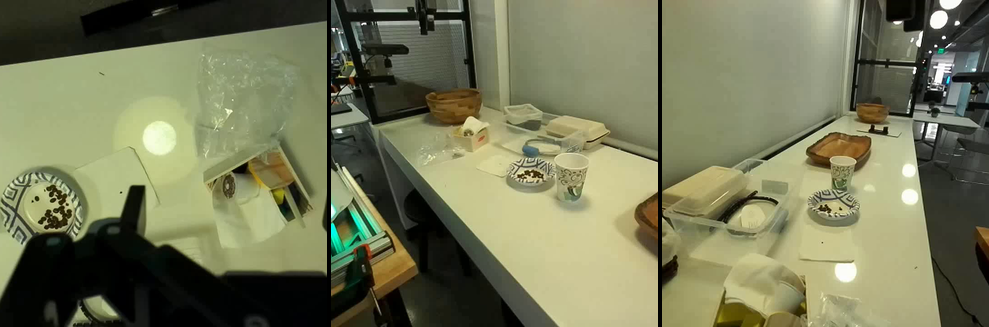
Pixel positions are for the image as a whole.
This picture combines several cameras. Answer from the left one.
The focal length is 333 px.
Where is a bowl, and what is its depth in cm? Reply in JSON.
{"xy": [15, 199], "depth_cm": 61.3}
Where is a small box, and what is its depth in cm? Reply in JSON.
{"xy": [215, 171], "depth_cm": 54.2}
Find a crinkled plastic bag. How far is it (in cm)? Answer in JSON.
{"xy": [247, 100], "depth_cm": 53.8}
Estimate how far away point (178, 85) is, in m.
0.557
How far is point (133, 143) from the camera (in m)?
0.588
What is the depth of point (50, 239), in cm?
10.6
